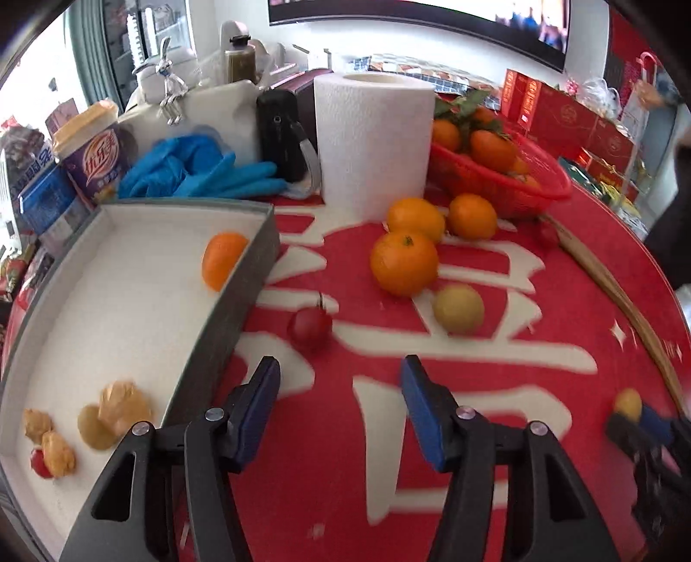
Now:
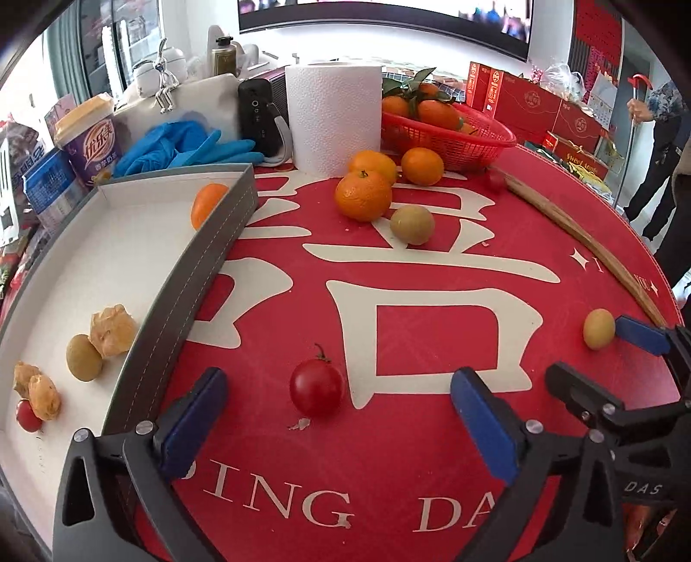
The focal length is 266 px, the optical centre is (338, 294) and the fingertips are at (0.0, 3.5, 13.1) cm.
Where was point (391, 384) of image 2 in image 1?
[409, 501]
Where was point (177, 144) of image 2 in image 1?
[187, 163]
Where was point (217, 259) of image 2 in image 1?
[233, 332]
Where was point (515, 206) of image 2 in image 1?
[563, 268]
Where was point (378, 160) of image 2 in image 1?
[424, 214]
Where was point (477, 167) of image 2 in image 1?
[528, 215]
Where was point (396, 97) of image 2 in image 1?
[445, 122]
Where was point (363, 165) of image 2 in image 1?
[405, 220]
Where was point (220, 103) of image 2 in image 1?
[236, 116]
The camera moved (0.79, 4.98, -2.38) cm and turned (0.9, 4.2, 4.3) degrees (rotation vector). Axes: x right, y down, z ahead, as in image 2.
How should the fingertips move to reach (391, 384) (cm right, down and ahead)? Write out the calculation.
Same point in image 1: (409, 501)
Lens distortion: too large to triangulate
Depth by eye ≈ 11.3 cm
Right of the camera ≈ 2.3 cm
Down from the camera ≈ 4.0 cm
From the fingertips = (right, down, depth) - fingertips = (2.3, 4.0, 11.3) - (0.0, 3.5, 13.1) = (2.3, 0.5, -1.8) cm
Would the fingertips close on that exact spot? maybe
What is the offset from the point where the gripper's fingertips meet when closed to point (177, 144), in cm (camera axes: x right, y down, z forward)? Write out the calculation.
Same point in image 1: (187, 163)
Lens distortion: too large to triangulate
Depth by eye ≈ 20.0 cm
Right of the camera ≈ -16.3 cm
Down from the camera ≈ -15.2 cm
From the fingertips = (right, down, depth) - fingertips = (-16.3, -15.2, 20.0) - (0.0, 3.5, 13.1) = (-16.3, -18.7, 6.9) cm
Would the fingertips close on that exact spot? no
